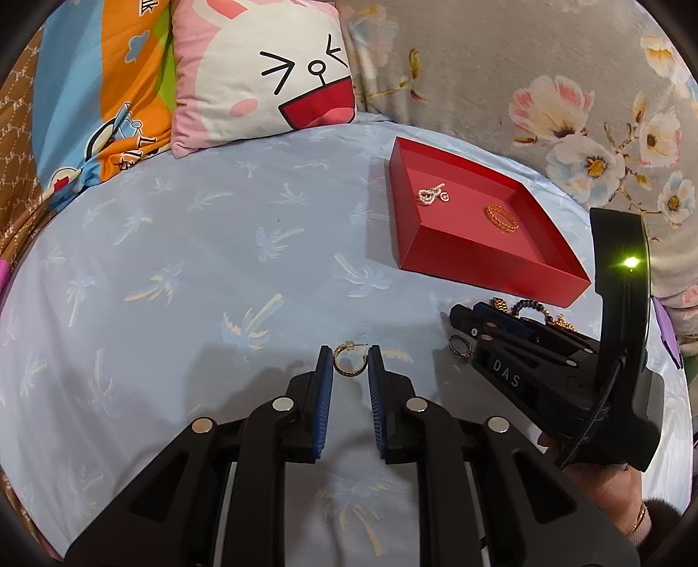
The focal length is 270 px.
### What is the depth value of the red tray near x=489, y=265 in centimeters? Leave out the unit.
22.0

### distance from camera to the cartoon pillow near x=261, y=70 in centimeters? Leave out the unit.
29.1

### Of pixel x=410, y=477 and pixel x=310, y=215, which has the smaller depth?
pixel x=410, y=477

### At what distance from the camera does pixel x=178, y=240 appear in centimeters? Leave out the unit.
20.2

